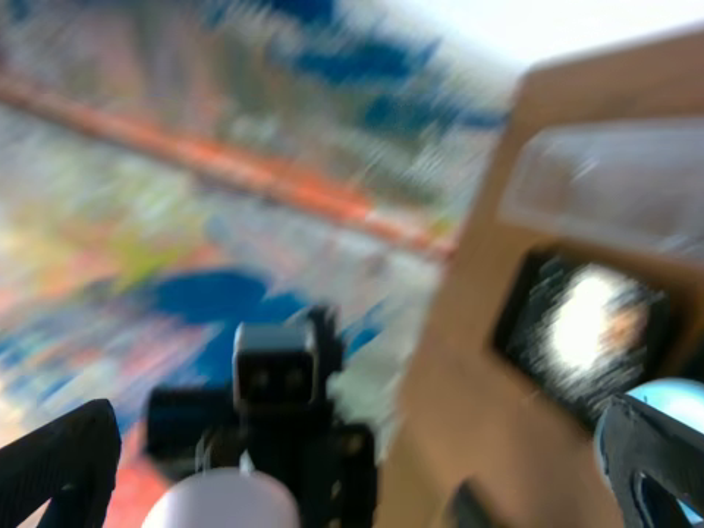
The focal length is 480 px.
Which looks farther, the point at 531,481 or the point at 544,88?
the point at 544,88

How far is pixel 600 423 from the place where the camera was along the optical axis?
1.743 feet

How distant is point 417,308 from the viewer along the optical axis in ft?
3.534

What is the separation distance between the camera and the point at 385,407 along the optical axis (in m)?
1.118

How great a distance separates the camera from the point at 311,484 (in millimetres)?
234

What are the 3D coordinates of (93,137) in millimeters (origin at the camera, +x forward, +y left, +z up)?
(851, 461, 226)

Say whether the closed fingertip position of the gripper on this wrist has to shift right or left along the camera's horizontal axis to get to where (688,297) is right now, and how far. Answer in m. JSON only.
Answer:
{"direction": "right", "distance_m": 0.372}

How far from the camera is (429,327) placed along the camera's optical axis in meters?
1.042

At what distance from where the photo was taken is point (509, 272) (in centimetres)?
83.4

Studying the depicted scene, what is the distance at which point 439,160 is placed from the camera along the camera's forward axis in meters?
1.007

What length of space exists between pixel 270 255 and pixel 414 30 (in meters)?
0.534

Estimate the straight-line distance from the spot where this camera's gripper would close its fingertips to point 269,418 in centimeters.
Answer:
18.5

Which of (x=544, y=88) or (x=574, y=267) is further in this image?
(x=544, y=88)

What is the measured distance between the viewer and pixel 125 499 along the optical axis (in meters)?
1.021

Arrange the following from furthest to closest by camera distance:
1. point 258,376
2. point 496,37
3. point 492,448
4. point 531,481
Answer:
point 496,37
point 492,448
point 531,481
point 258,376

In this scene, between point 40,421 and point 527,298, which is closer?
point 527,298

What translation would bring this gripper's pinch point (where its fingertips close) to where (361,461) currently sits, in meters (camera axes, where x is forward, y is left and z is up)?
(0.181, -0.004, -0.080)

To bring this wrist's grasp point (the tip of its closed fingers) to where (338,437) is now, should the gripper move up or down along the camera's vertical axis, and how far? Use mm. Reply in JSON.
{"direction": "down", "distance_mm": 63}

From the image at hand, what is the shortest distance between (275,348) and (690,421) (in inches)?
17.48

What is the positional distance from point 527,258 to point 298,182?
461 millimetres

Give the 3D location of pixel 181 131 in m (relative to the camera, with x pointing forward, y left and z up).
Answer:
(0.882, 0.315, 0.245)

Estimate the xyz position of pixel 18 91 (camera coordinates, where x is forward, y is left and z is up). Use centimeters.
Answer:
(80.9, 56.6, 29.3)

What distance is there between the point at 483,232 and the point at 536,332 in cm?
29.2

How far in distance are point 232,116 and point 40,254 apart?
433 mm

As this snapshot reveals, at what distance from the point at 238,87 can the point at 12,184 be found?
1.416 ft

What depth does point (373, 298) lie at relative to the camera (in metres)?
1.047

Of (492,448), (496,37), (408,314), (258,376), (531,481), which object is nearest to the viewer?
(258,376)
